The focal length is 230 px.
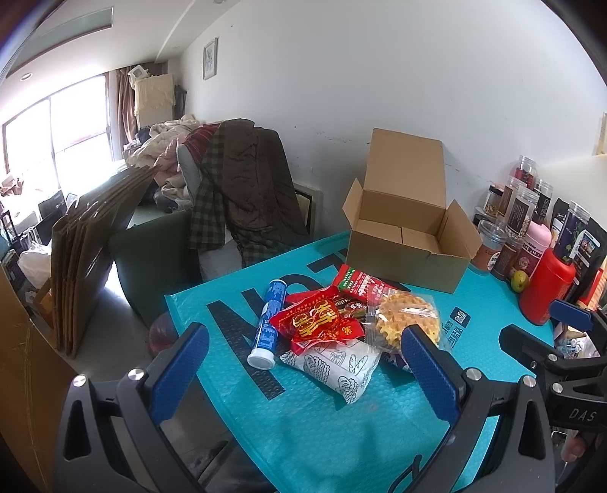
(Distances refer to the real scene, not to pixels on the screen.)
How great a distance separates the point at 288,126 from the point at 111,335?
150.2 centimetres

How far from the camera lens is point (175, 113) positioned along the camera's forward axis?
2.110 meters

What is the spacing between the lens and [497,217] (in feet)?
1.386

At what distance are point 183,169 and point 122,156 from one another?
2.591 meters

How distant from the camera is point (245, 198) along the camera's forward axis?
84.0cm

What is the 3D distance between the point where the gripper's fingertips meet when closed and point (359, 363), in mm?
149

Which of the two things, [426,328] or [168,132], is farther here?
[168,132]

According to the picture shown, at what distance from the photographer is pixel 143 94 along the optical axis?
1688 mm

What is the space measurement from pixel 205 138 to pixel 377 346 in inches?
33.26

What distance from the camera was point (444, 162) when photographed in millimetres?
542

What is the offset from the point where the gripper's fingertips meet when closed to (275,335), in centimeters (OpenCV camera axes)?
(-3.4, 6.5, 15.2)

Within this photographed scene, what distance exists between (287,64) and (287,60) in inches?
1.05

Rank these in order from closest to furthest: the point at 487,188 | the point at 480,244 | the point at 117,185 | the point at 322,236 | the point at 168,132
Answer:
the point at 480,244 → the point at 487,188 → the point at 117,185 → the point at 322,236 → the point at 168,132

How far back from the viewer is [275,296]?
33.6cm

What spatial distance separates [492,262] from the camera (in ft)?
1.339

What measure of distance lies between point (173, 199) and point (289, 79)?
0.985 metres

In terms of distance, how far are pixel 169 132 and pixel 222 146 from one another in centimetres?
125.7

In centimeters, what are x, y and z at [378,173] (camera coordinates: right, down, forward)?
(20.0, -22.0, 56.7)

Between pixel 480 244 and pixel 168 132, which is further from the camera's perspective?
pixel 168 132

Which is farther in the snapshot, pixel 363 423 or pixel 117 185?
pixel 117 185

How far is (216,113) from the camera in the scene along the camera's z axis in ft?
5.096

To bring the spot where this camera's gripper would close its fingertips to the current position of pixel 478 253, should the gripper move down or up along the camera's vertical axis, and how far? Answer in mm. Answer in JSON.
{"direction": "up", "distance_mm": 41}

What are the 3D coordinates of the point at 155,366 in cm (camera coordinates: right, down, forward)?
(-5.5, 4.2, 6.8)

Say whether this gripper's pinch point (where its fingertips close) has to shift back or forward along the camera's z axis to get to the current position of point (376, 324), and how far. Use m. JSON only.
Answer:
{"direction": "forward", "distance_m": 0.123}

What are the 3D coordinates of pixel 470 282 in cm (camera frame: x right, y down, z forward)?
(36.8, 5.8, 41.3)

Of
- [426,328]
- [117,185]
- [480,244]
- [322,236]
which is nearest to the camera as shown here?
[426,328]

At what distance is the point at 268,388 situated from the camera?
23.9 centimetres
